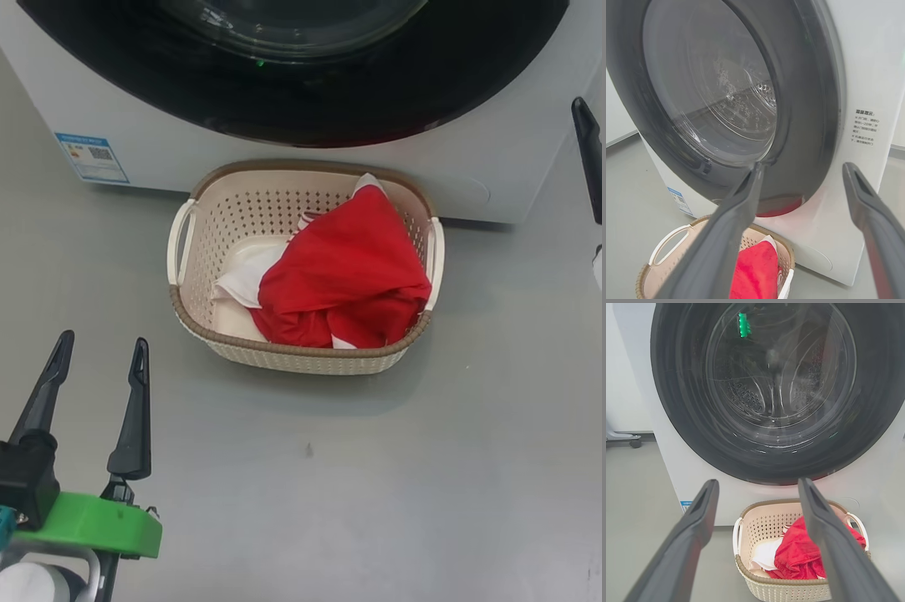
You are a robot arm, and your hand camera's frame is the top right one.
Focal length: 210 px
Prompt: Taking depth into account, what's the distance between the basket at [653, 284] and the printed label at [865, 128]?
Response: Approximately 471 mm.

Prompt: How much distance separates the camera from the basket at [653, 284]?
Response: Approximately 408 mm.

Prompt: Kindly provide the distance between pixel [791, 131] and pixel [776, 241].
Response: Approximately 280 mm.

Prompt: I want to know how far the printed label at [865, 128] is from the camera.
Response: Approximately 230 mm.

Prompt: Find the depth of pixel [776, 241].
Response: Approximately 427 mm.

